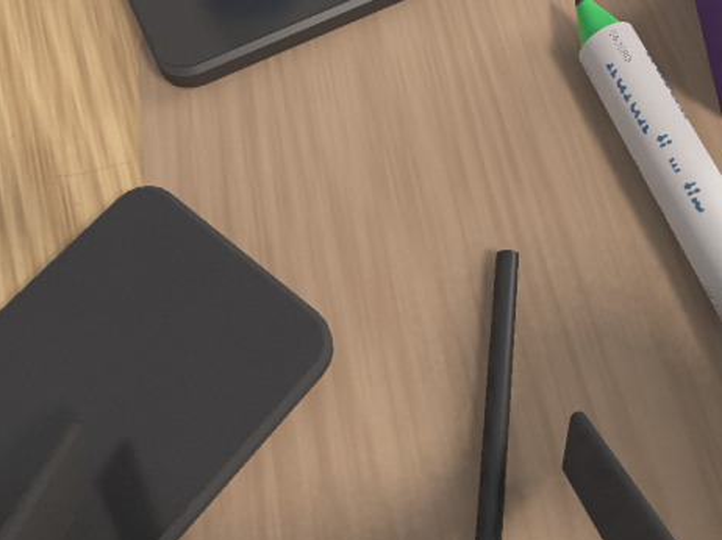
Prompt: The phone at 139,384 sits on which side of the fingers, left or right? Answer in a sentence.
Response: To grasp the phone at 139,384, the jaws have to slide left.

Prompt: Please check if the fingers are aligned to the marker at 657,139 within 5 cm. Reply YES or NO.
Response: NO

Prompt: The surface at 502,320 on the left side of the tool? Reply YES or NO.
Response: NO

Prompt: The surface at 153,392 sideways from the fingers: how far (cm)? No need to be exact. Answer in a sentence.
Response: I need to move sideways to line up with the surface at 153,392, and the move is 4 cm to the left.

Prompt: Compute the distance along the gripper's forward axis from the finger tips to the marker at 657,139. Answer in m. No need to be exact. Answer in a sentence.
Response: In the pointing direction, the distance still to close between the jaws and the marker at 657,139 is 0.04 m.

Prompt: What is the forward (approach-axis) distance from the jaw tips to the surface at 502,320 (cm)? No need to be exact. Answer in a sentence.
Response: In the pointing direction, the distance still to close between the jaws and the surface at 502,320 is 2 cm.

